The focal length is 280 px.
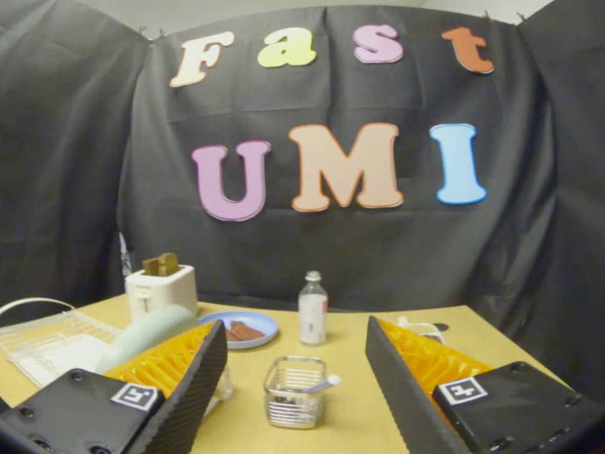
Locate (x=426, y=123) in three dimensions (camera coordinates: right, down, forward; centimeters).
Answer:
(41.8, -39.5, 83.2)

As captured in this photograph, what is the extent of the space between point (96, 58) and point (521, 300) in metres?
1.92

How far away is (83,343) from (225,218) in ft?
2.21

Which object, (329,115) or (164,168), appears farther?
(164,168)

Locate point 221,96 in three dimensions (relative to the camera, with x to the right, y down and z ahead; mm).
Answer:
(-318, -576, 967)

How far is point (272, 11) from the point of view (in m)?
0.93

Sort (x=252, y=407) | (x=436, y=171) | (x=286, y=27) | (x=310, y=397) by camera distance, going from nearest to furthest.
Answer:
(x=310, y=397), (x=252, y=407), (x=436, y=171), (x=286, y=27)

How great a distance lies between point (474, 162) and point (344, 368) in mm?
796

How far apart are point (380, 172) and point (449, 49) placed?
691 millimetres

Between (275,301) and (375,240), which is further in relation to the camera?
(275,301)

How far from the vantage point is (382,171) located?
34.00 inches

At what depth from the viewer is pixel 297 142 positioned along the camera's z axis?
0.92m

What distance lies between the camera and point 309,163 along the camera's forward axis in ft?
3.00

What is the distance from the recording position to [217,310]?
79.6 cm

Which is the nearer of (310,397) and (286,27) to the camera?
(310,397)

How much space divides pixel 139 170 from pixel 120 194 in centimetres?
14.8

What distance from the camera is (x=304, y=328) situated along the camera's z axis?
0.58 metres

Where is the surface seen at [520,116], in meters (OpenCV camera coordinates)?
(0.770, -0.432, 0.705)

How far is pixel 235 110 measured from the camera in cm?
96.2

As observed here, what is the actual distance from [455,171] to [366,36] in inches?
27.84

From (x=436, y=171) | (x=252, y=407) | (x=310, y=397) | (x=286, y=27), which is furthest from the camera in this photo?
(x=286, y=27)

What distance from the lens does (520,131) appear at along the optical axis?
2.314 feet

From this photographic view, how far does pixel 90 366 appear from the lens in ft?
1.21
